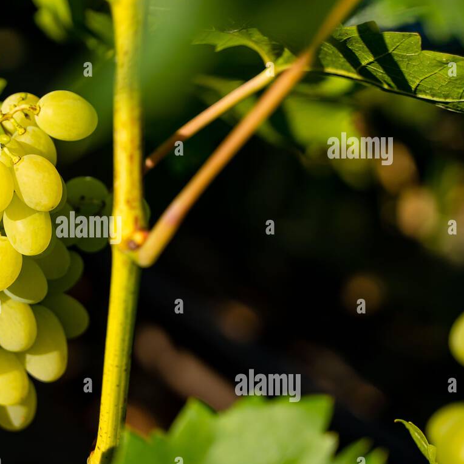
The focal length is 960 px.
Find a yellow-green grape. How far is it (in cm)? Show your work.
Location: (46, 347)
Opposite edges: (45, 381), (47, 308)
Apparent size = √((47 - 45)² + (381 - 308)²) = 73 px
True size ≈ 3.3 cm
Distance from the camera = focal length × true size / apparent size = 960 × 3.3 / 73 = 43.4 cm
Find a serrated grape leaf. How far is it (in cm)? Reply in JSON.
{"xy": [243, 452], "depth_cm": 33.8}
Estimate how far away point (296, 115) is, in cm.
57.1
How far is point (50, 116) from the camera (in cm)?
39.1
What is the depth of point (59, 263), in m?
0.422
